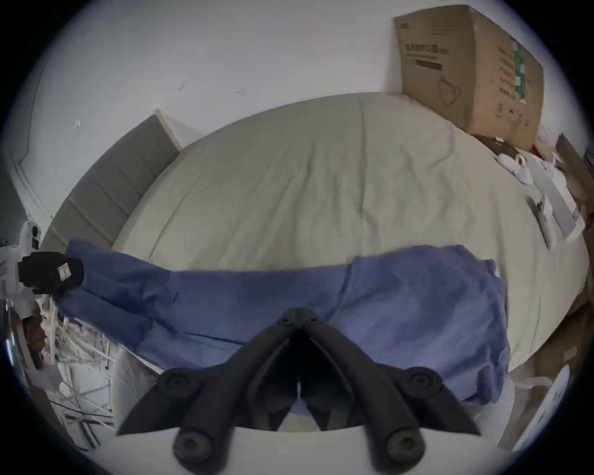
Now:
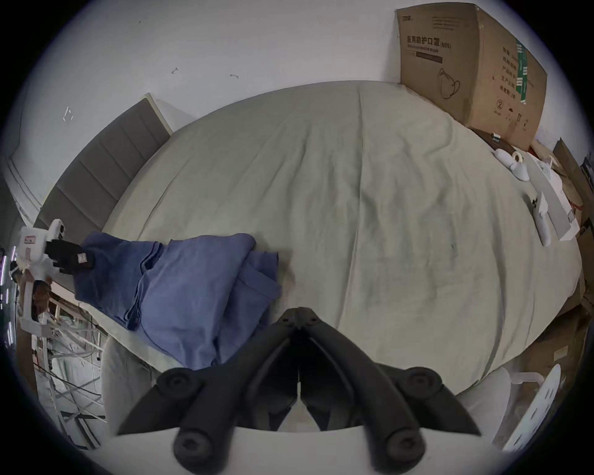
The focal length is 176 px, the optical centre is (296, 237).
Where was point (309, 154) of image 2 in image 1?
[314, 173]
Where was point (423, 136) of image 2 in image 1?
[425, 149]
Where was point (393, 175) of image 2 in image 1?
[395, 192]
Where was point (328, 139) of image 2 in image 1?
[332, 157]
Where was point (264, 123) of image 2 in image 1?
[271, 141]
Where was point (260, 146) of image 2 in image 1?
[267, 165]
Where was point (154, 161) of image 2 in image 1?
[164, 177]
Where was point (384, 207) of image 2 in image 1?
[386, 225]
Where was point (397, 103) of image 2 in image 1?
[399, 115]
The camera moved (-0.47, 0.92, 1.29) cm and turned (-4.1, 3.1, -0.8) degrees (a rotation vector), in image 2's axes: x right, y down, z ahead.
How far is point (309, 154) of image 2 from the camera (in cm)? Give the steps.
Same point in image 1: (314, 173)
Lens distortion: too large to triangulate
Depth by eye ~ 30.6 cm
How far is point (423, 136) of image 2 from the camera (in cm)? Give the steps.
Same point in image 1: (425, 149)
Lens distortion: too large to triangulate
Depth by eye ~ 28.9 cm
